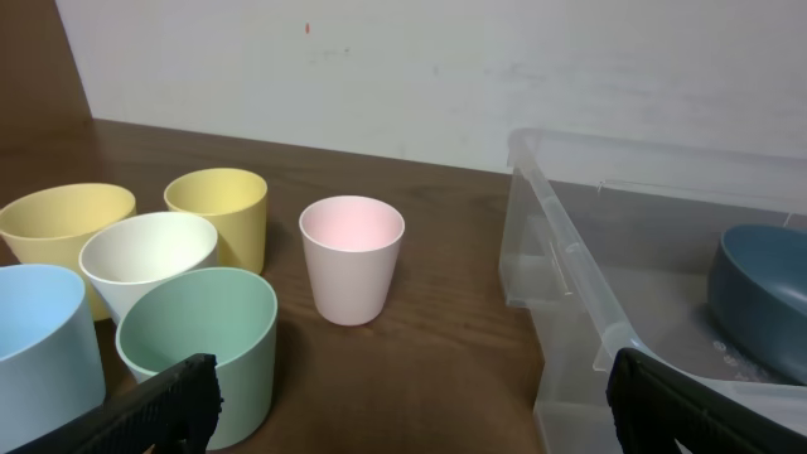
Q1. To narrow the gap between the pink cup at (351,226) and the yellow cup at (52,220) by nudging only the yellow cup at (52,220), which side of the yellow cup at (52,220) do you touch, right or left, in the camera's view?
A1. left

Q2. Which of the pink cup at (351,226) or the yellow cup at (52,220) does not have the other one to its left, from the camera's view?
A2. the yellow cup

